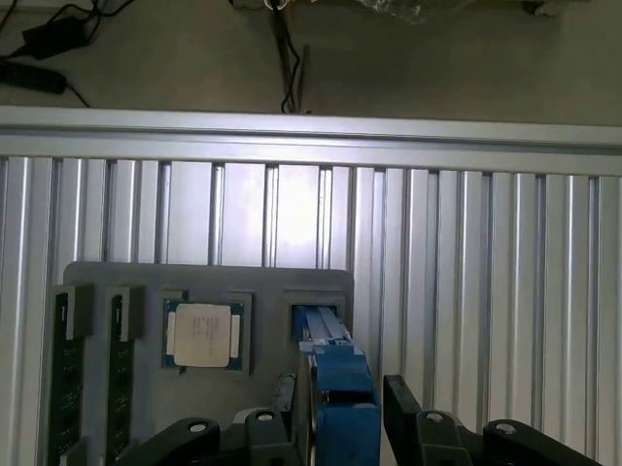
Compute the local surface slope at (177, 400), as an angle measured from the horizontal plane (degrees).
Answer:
0
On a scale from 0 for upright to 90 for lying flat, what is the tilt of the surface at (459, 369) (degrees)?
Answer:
90
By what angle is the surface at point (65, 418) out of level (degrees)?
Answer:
80
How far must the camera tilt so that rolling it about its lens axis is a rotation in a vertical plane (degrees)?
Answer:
87
